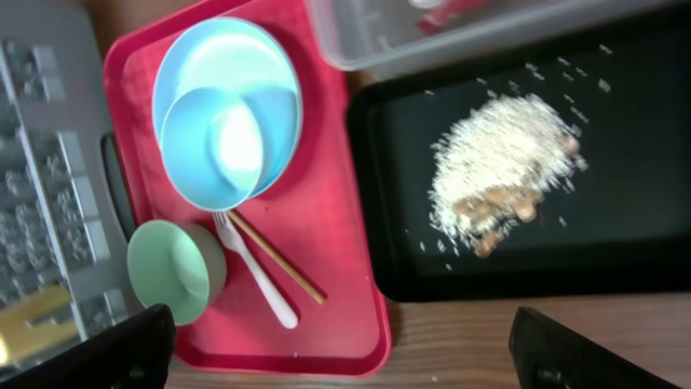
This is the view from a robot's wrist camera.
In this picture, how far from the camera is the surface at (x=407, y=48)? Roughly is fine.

0.21 m.

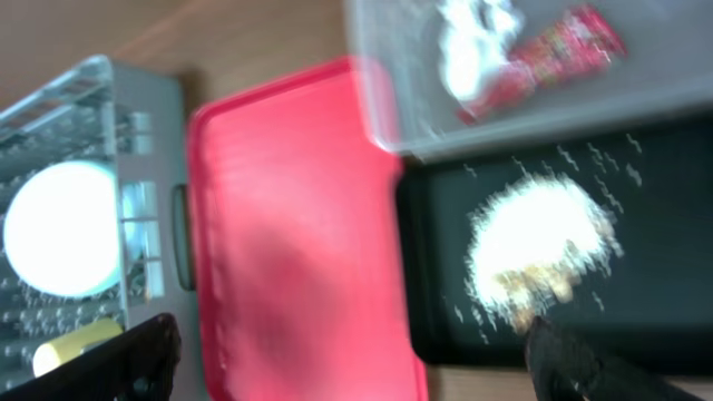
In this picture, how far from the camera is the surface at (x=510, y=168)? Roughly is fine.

0.33 m.

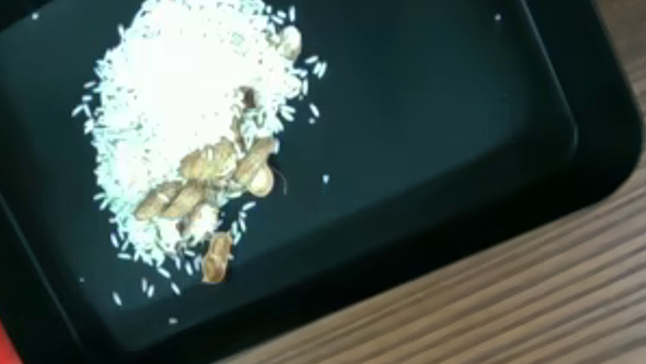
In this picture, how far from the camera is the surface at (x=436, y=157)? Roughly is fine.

0.32 m.

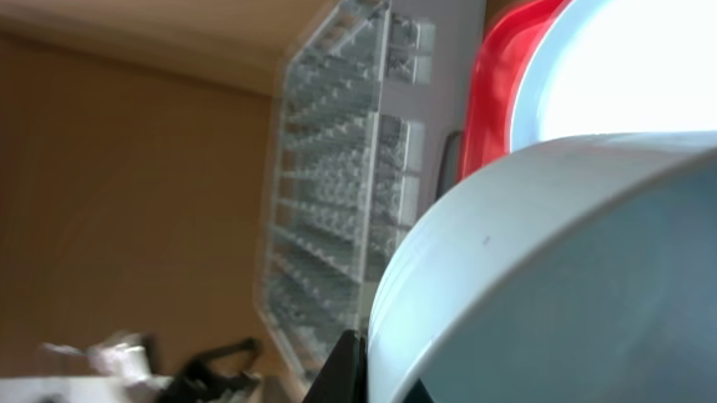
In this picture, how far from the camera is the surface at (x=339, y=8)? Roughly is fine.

0.52 m.

